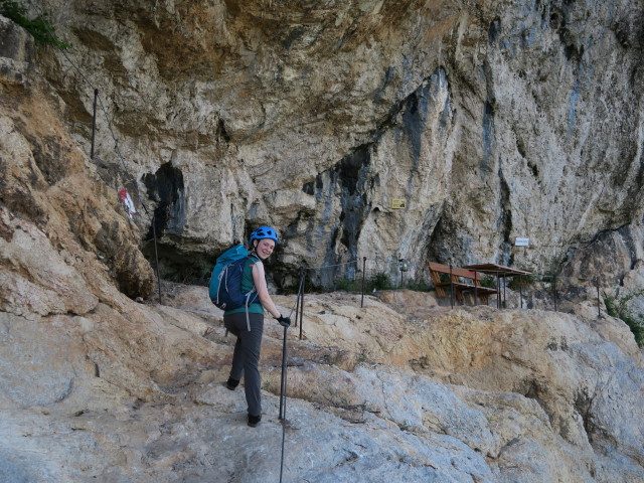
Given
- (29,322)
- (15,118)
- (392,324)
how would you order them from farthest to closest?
1. (392,324)
2. (15,118)
3. (29,322)

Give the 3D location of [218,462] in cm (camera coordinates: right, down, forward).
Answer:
(-71, 152, 422)

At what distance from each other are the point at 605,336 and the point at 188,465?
32.4 ft

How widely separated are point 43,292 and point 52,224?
0.89 m

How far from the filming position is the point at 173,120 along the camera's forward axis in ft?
36.9

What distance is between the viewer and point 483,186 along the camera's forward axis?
48.5 ft

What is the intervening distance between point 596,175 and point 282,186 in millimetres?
8955

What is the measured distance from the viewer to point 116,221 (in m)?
7.03

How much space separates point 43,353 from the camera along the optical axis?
4.72 meters

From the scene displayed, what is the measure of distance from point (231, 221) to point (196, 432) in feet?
26.8

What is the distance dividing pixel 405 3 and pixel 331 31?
1.59 m

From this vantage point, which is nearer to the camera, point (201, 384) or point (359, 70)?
point (201, 384)

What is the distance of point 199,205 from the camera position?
38.7ft

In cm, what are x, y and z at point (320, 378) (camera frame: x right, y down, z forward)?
(-1, 128, 571)

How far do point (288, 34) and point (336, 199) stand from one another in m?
3.92

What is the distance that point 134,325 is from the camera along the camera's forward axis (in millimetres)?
5727

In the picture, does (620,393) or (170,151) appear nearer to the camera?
(620,393)

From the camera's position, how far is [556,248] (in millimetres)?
16406

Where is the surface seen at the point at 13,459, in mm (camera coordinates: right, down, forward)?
(-1769, 1249, 3529)

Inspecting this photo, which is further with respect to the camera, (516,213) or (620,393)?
(516,213)

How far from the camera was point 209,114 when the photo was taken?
38.2 ft

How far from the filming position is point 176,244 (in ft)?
38.8

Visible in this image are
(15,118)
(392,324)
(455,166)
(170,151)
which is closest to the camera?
(15,118)
